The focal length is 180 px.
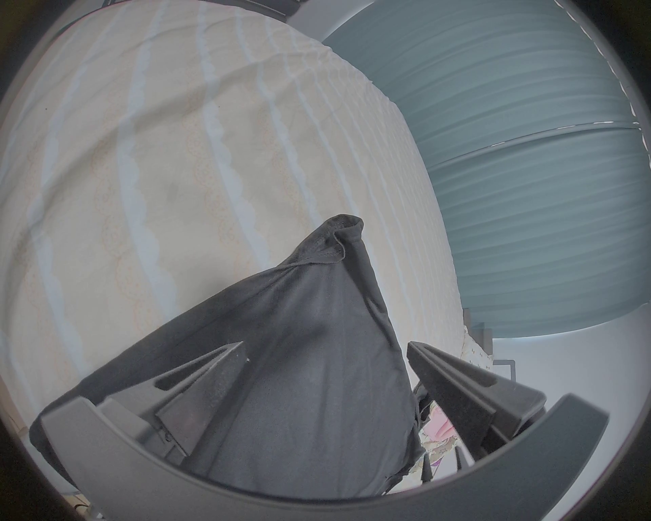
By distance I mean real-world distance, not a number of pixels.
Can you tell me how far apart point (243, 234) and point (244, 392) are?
0.393 ft

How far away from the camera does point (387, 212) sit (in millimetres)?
321

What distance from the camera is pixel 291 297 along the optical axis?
0.472 ft

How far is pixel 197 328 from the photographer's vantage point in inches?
3.63

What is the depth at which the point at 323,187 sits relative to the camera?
0.669 ft

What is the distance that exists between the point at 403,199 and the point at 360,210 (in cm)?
23.4

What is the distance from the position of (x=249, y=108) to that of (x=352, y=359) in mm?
300

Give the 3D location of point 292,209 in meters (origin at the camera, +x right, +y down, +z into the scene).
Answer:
(-0.031, -0.050, 0.167)

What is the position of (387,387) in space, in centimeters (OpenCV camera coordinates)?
(9.8, 20.0, 23.1)

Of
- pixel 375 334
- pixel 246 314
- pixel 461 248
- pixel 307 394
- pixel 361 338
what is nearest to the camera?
pixel 246 314

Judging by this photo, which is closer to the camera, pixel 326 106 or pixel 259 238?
pixel 259 238

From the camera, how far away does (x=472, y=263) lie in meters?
1.176

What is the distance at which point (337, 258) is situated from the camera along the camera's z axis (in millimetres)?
184

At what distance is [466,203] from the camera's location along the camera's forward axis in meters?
1.051

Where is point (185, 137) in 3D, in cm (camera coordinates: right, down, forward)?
(-11.3, -10.0, 10.0)

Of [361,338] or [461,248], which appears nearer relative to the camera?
[361,338]

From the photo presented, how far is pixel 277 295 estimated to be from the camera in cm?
13.6

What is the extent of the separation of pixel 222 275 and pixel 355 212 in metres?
0.189

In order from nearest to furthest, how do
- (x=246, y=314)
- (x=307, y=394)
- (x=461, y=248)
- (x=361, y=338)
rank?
(x=246, y=314), (x=307, y=394), (x=361, y=338), (x=461, y=248)

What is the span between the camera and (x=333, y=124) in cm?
24.9

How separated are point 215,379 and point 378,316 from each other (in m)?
0.202

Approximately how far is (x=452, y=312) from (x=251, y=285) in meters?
0.936

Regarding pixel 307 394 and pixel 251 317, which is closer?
pixel 251 317
